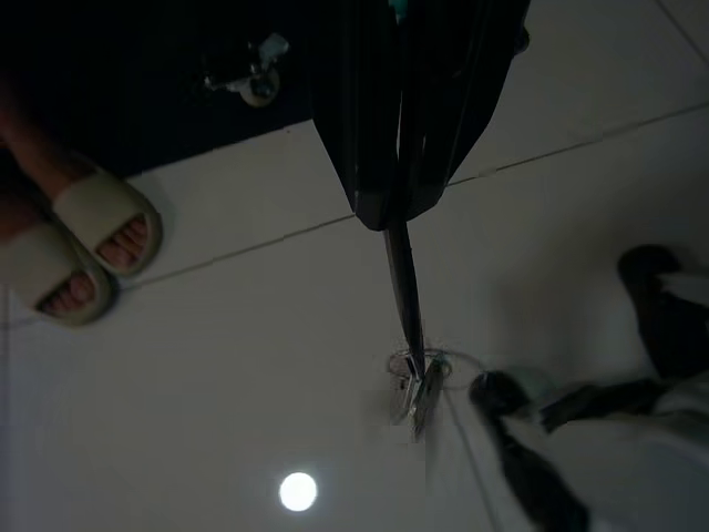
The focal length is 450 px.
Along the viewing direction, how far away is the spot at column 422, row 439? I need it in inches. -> Estimated at 22.3 in.
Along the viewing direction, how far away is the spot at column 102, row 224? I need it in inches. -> Estimated at 24.1 in.
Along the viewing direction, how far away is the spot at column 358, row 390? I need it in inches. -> Estimated at 23.2 in.
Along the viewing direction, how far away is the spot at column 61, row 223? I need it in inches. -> Estimated at 24.5 in.
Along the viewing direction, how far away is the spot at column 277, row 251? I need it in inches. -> Estimated at 25.0 in.
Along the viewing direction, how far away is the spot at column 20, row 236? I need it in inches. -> Estimated at 23.7 in.
